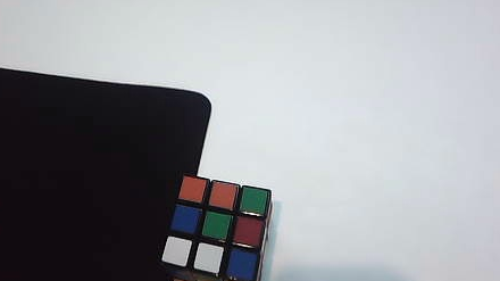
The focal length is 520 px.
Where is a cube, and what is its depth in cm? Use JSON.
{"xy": [221, 218], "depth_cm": 30.7}
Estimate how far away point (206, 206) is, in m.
0.312
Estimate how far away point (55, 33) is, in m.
0.463
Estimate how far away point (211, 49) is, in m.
0.439
